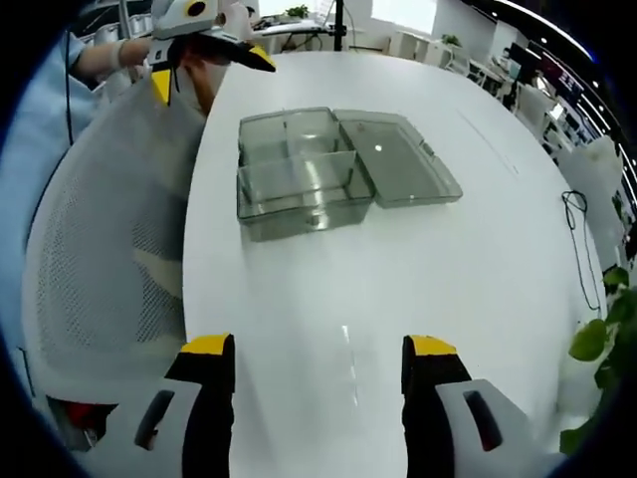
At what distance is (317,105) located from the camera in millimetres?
320

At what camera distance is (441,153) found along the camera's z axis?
0.905ft

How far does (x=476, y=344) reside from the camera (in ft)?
0.51

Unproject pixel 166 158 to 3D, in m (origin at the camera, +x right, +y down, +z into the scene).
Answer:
(-0.222, -0.126, 0.230)

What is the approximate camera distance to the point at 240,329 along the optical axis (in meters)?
0.16

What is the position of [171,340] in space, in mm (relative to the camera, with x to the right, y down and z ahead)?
(-142, 92, 152)

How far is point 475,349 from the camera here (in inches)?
6.02

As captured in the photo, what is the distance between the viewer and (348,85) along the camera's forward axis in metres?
0.38

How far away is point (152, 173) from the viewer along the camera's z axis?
8.12 inches

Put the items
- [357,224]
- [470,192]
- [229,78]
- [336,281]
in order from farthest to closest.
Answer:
[229,78], [470,192], [357,224], [336,281]

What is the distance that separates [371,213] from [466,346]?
6.85 inches

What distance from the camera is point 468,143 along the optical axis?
0.30 metres

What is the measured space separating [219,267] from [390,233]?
0.569ft

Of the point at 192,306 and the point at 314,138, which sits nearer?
the point at 192,306

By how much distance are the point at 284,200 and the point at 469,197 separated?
25.1 centimetres

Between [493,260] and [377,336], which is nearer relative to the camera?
[377,336]

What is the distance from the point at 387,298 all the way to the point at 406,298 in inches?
0.75
